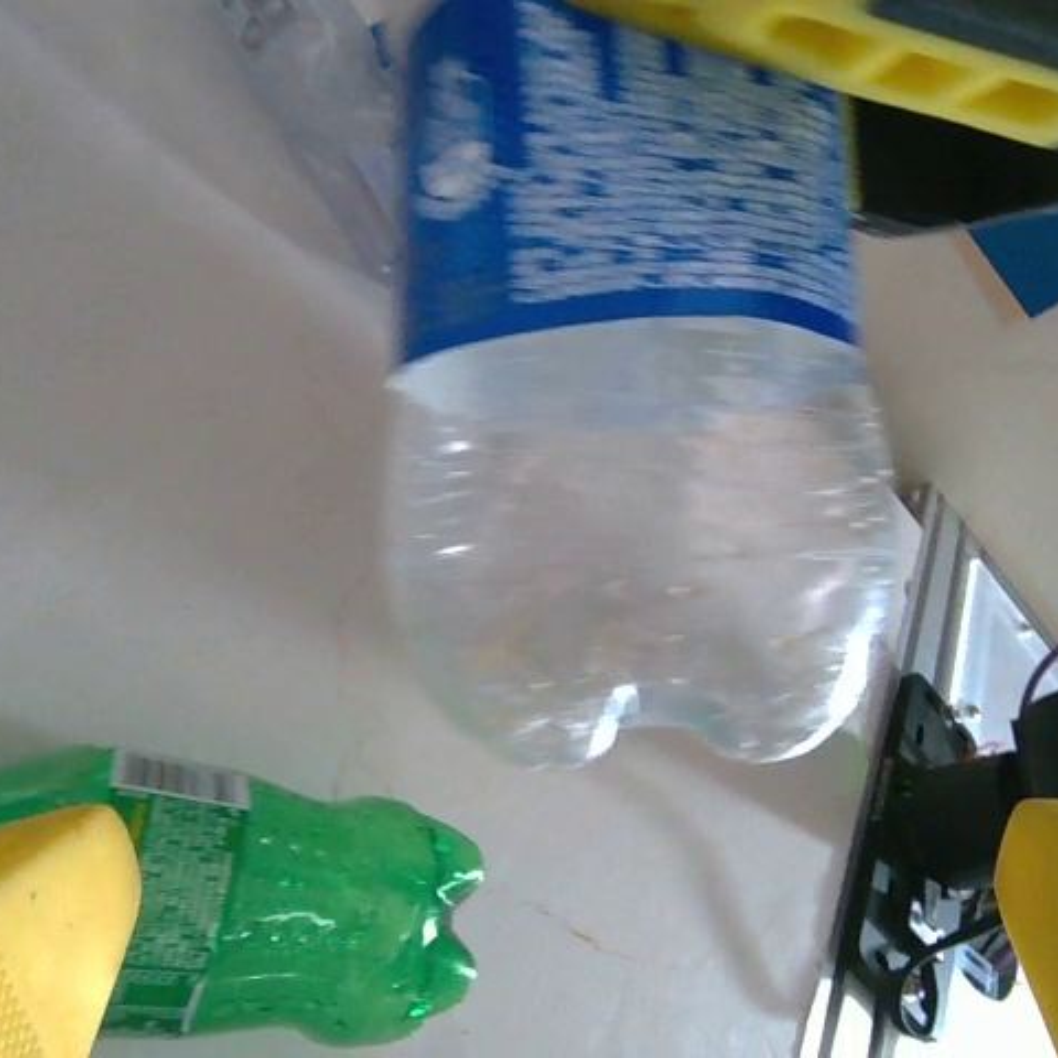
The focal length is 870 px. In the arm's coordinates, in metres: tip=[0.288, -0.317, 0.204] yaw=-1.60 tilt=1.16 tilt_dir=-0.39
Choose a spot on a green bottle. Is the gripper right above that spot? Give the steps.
Green bottle: at (296, 913)
Going straight down, the gripper lands at: (179, 968)
Offset right in the image ≈ 0.023 m
Offset up in the image ≈ 0.013 m
Image right, in the arm's axes = (cos(yaw), sin(yaw)) = (cos(-1.60), sin(-1.60)) = (-0.029, -1.000)
Image up, in the arm's axes = (-sin(yaw), cos(yaw)) = (1.000, -0.029)
Move = offset right * image right + offset up * image up = 0.023 * (-0.029, -1.000) + 0.013 * (1.000, -0.029) = (0.012, -0.023) m
Target = tip + move = (0.288, -0.317) + (0.012, -0.023) = (0.300, -0.340) m
Distance to move = sqrt(0.012^2 + (-0.023)^2) = 0.026 m
Lined up (within 0.02 m)? 0.026 >= 0.02, so no
